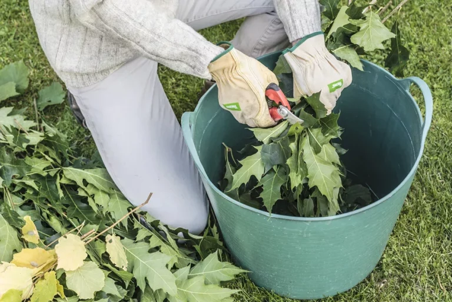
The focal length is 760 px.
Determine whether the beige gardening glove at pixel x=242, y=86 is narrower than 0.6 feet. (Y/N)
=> Y
